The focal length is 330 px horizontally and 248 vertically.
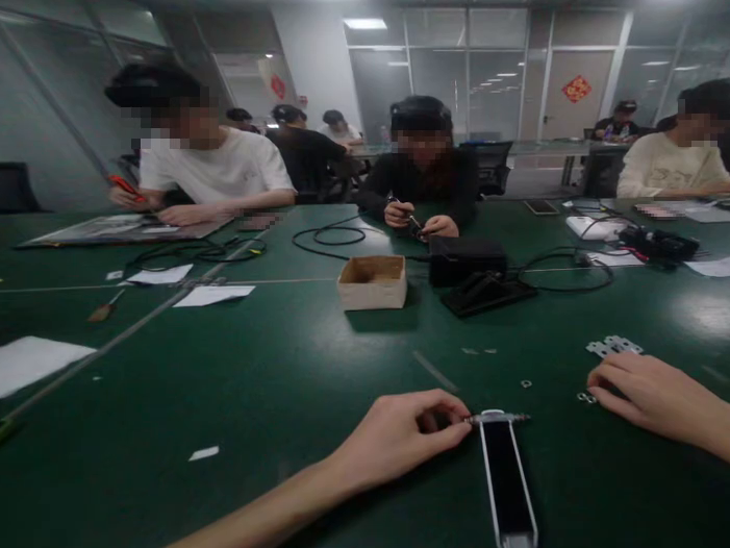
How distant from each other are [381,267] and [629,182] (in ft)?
3.775

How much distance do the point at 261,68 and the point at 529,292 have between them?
6952 mm

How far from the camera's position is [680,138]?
92.3 cm

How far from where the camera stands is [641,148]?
1.005 meters

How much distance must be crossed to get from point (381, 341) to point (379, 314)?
0.257 feet

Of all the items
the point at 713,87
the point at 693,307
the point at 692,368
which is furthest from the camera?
the point at 713,87

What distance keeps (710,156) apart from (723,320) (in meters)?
1.284

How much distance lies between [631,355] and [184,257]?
0.876 metres

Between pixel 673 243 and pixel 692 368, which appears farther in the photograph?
pixel 673 243

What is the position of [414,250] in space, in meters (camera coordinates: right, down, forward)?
(0.124, -0.078, 0.829)

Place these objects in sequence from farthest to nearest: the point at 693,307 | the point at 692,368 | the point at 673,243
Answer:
1. the point at 673,243
2. the point at 693,307
3. the point at 692,368

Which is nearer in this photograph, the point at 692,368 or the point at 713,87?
the point at 692,368

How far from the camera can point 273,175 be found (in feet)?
4.220

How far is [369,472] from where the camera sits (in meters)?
0.266

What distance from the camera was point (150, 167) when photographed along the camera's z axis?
1360 millimetres

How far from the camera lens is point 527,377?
1.169ft

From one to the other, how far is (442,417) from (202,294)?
53.8 cm

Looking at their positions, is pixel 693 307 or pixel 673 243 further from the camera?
pixel 673 243

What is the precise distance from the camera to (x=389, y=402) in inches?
12.10

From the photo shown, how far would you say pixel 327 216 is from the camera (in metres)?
1.063

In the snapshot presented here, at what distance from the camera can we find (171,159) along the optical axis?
1360 mm

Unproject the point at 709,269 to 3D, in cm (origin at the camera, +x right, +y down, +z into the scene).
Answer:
(67.3, -1.0, 49.7)

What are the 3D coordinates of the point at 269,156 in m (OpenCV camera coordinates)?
(-0.313, -0.543, 1.278)
